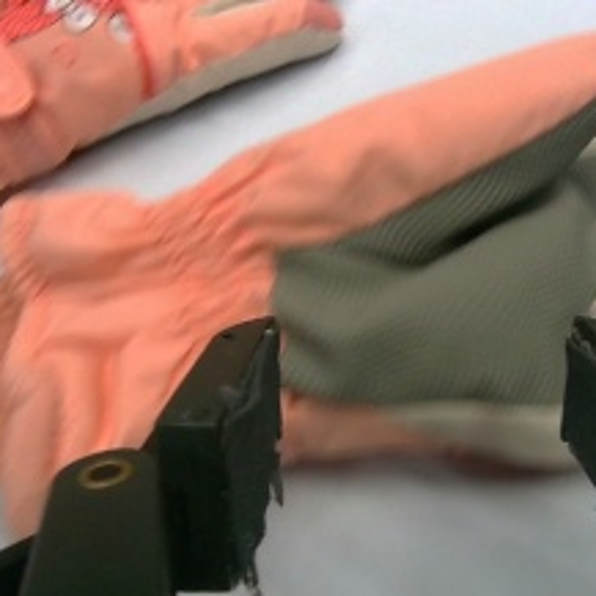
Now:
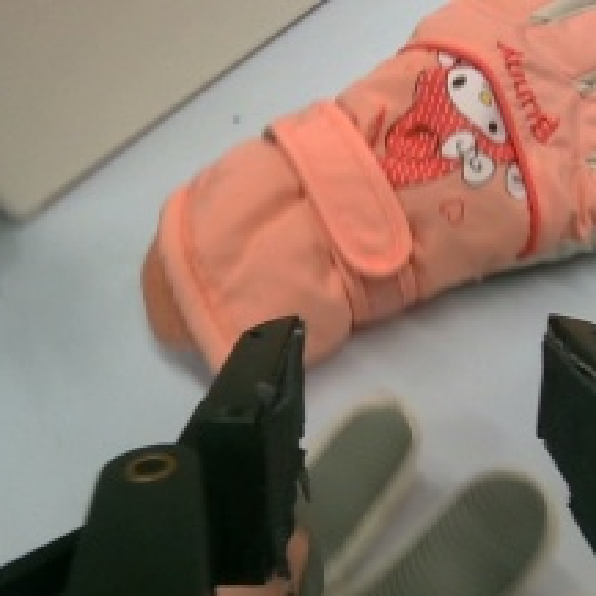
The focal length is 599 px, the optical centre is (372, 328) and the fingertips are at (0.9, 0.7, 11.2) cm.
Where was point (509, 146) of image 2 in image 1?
[112, 4]
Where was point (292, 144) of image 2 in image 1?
out of view
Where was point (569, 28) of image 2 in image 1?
out of view
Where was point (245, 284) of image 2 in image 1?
out of view
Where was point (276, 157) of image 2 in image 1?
out of view
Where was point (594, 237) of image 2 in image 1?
[204, 71]
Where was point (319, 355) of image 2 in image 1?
out of view
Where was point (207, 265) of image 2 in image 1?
out of view
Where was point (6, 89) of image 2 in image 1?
out of view
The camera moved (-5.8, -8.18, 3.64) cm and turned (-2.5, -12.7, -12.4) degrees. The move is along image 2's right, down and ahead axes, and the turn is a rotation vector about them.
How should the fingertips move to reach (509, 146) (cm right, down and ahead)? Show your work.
Same point in image 1: (112, 4)
Lens distortion: small
With the camera's turn undone = (112, 4) rotated by (2.5, 12.7, 12.4) degrees = (327, -45)
Parallax in y = -45 - 146 = -191 px
Pixels from centre = -45 - 328 = -373 px
Depth = (focal length · move down - pixels from centre · move ahead) / parallax = (599 · (-8.18) - (-373) · 3.64) / (-191) = (-4899.82 - (-1357.72)) / (-191) = -3542.1 / (-191) = 18.5 cm
Right of the camera = (x - centre x) · depth / focal length = (509 - 372) · 18.5 / 599 = 4.2 cm
Down from the camera = (y - centre y) · depth / focal length = (146 - 328) · 18.5 / 599 = -5.6 cm
Offset = (right, down, depth) - fingertips = (4.2, -5.6, 18.5) - (0.9, 0.7, 11.2) = (3.3, -6.3, 7.3) cm
Between the fingers? no
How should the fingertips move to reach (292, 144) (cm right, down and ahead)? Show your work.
Same point in image 1: out of view, so can't triangulate
Estimated depth ≈ 18.0 cm
Right of the camera = (x - centre x) · depth / focal length = (292 - 372) · 18.0 / 599 = -2.4 cm
Down from the camera = (y - centre y) · depth / focal length = (144 - 328) · 18.0 / 599 = -5.5 cm
Offset = (right, down, depth) - fingertips = (-2.4, -5.5, 18.0) - (0.9, 0.7, 11.2) = (-3.3, -6.2, 6.8) cm
Between the fingers? no
